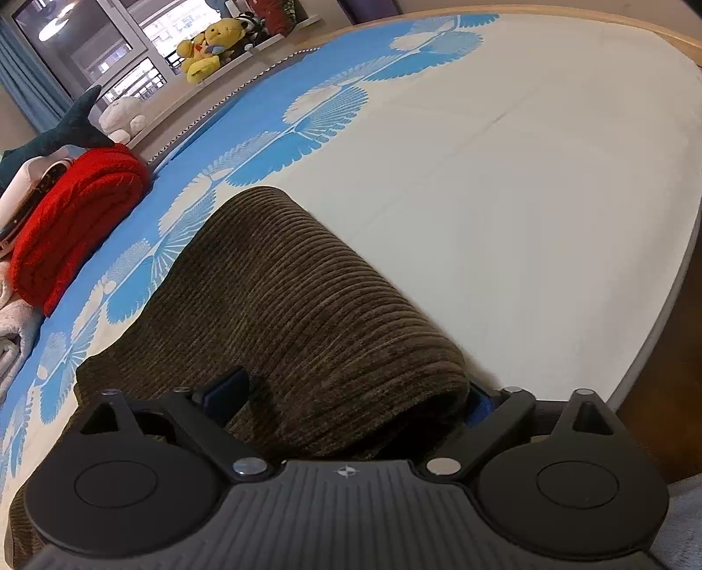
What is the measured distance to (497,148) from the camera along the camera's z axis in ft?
0.803

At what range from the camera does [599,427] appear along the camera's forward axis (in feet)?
0.218

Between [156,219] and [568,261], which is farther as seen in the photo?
[156,219]

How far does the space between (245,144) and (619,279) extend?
24.15 inches

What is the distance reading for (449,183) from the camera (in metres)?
0.244

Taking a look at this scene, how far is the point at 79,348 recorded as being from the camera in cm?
43.4

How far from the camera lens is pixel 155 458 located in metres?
0.053

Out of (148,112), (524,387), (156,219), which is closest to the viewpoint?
(524,387)

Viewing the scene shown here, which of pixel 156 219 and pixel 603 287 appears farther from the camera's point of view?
pixel 156 219

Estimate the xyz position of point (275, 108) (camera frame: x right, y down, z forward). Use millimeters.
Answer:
(-164, -417, 643)

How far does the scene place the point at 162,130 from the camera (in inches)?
43.36

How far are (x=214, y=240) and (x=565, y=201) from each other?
0.255m

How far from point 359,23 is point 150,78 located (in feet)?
4.850

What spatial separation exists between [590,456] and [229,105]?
47.81 inches

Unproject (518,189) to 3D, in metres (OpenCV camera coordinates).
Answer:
(0.125, -0.077, 0.210)

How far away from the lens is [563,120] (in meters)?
0.230

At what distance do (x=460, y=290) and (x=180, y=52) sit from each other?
5.554ft

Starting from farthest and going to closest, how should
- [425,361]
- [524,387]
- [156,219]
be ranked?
[156,219] → [524,387] → [425,361]

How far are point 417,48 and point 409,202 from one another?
0.506m

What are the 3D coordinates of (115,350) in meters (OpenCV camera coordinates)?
(-0.217, 0.052, 0.248)

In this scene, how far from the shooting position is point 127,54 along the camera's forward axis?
4.314ft

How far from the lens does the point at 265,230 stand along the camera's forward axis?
209mm

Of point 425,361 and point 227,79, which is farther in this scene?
point 227,79
